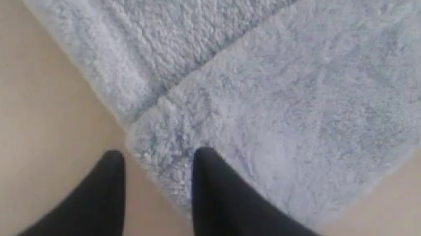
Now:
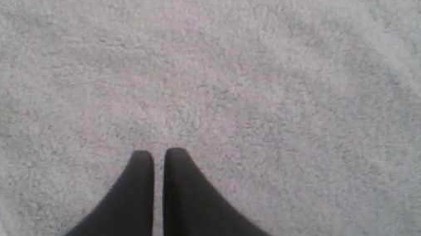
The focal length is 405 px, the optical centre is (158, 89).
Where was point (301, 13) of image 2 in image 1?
out of view
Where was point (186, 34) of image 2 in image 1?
out of view
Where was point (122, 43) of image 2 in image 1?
out of view
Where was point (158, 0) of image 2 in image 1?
out of view
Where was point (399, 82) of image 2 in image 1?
out of view
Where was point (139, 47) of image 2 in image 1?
out of view
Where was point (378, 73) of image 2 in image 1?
out of view
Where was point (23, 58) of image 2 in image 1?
out of view
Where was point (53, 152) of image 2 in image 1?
out of view
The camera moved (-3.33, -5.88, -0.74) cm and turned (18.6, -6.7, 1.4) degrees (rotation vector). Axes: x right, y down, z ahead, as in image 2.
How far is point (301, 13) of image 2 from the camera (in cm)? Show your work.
Same point in image 1: out of view, so can't triangulate
Estimated depth: about 15.8 cm
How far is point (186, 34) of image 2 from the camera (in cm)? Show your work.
Same point in image 1: out of view, so can't triangulate
Estimated depth: about 15.8 cm
